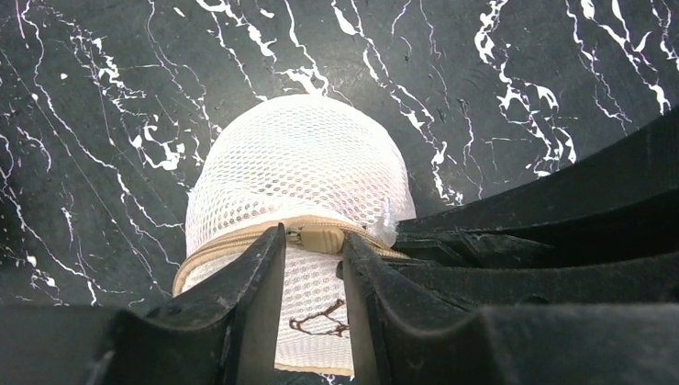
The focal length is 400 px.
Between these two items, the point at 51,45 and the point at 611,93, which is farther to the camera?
the point at 611,93

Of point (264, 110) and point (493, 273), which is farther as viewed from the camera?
point (264, 110)

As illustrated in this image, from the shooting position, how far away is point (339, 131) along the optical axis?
22.4 cm

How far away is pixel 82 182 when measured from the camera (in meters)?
0.299

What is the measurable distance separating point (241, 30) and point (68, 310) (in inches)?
12.52

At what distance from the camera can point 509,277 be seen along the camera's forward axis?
0.372ft

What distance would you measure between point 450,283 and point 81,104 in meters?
0.306

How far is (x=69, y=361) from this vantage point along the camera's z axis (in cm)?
3.1

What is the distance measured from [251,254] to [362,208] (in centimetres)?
8.5

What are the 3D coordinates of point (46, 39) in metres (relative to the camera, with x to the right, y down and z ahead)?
(-0.224, -0.117, 0.287)

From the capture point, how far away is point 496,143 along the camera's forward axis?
360 mm

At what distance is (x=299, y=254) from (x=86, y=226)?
0.744 ft

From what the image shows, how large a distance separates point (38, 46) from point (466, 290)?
34.5cm

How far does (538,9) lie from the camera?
0.357 metres

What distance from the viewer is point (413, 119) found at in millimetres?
344

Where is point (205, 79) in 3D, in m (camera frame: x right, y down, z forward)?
(-0.107, -0.091, 0.311)

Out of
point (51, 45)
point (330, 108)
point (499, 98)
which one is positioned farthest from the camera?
point (499, 98)

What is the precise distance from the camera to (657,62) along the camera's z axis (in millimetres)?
382

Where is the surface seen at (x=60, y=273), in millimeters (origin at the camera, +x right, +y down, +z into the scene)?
(-222, 64, 302)

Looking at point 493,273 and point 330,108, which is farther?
point 330,108

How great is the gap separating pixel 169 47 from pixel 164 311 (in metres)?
0.287

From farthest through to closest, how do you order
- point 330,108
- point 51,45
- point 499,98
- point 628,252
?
1. point 499,98
2. point 51,45
3. point 330,108
4. point 628,252

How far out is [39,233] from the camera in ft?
0.973
